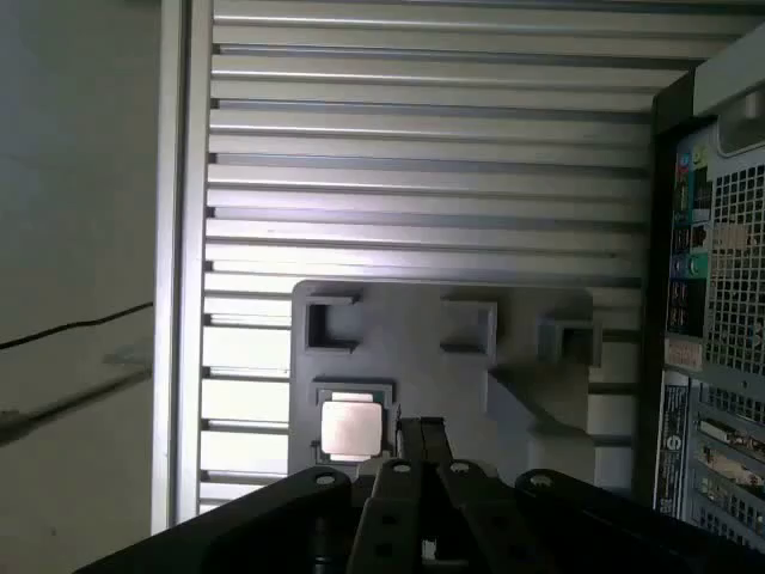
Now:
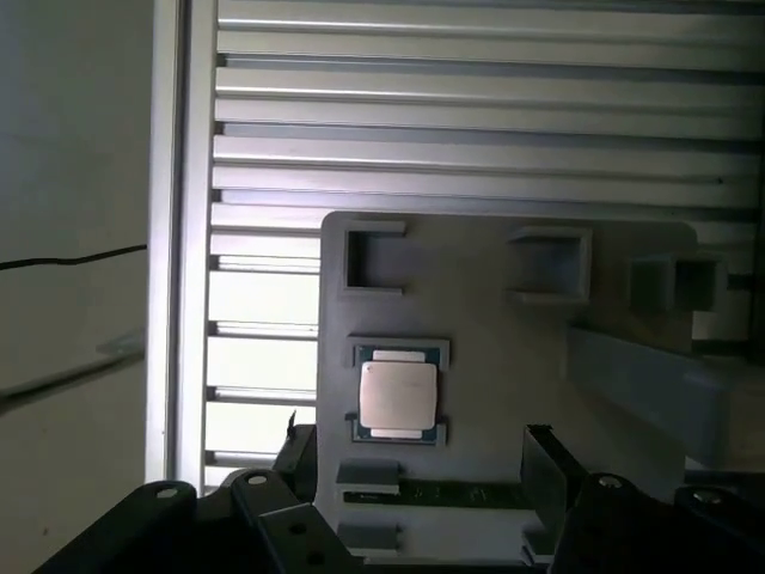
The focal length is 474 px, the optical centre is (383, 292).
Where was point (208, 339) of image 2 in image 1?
[202, 381]
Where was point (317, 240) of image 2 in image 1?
[289, 302]
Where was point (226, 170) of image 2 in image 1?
[216, 246]
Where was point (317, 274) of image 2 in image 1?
[289, 330]
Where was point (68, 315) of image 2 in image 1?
[75, 328]
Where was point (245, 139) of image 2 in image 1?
[232, 221]
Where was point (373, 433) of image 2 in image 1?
[332, 457]
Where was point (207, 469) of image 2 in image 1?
[202, 485]
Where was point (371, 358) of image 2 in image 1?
[330, 398]
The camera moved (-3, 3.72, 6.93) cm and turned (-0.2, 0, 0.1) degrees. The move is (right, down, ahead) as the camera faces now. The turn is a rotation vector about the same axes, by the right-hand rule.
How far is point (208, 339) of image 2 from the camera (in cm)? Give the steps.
Match in image 1: (202, 381)
Lens distortion: small
Without the rotation = (202, 381) rotated by (0.2, 0, -0.1) degrees = (202, 380)
Parallax in y = 380 - 339 = 41 px
Pixels from centre = 380 - 292 = 88 px
Depth = (focal length * move down - pixels from centre * move ahead) / parallax = (474 * 3.72 - 88 * 6.93) / 41 = (1763.28 - 609.84) / 41 = 1153.44 / 41 = 28.1 cm
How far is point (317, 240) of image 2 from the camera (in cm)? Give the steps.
Match in image 1: (289, 302)
Lens distortion: small
Without the rotation = (289, 302) rotated by (0.2, 0, -0.1) degrees = (289, 301)
Parallax in y = 301 - 240 = 61 px
Pixels from centre = 301 - 292 = 9 px
Depth = (focal length * move down - pixels from centre * move ahead) / parallax = (474 * 3.72 - 9 * 6.93) / 61 = (1763.28 - 62.37) / 61 = 1700.91 / 61 = 27.9 cm
